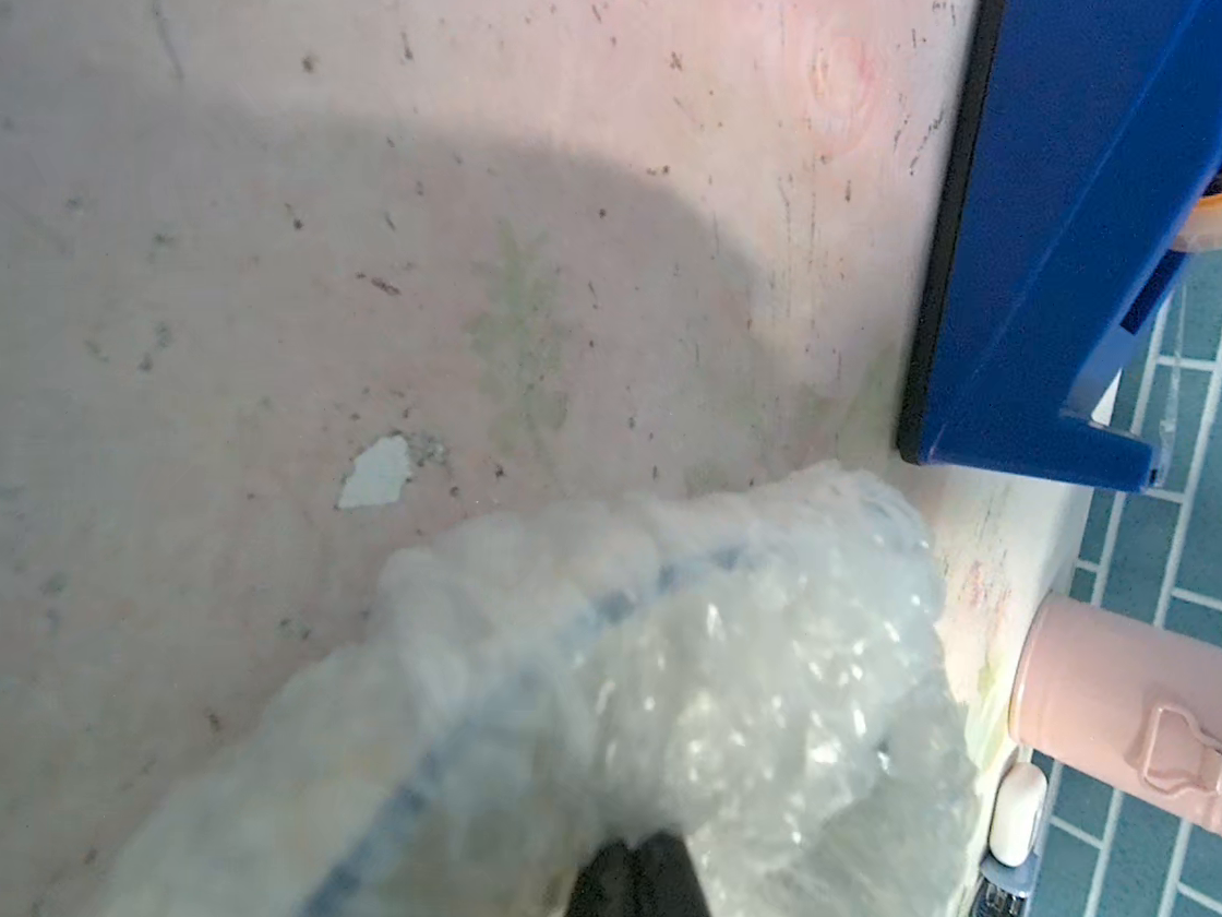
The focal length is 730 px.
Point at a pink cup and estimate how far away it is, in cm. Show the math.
Pixel: (1141, 703)
Opposite edges: (1123, 790), (1174, 634)
Size in pixels = sqrt((1174 - 1123)**2 + (790 - 634)**2) = 164 px
Actual size ~ 8.5 cm
Distance from the camera = focal length * actual size / size in pixels = 730 * 8.5 / 164 = 37.8 cm
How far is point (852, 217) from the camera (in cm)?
19.0
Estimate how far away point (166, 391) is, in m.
0.083
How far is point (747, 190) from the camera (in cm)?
15.6
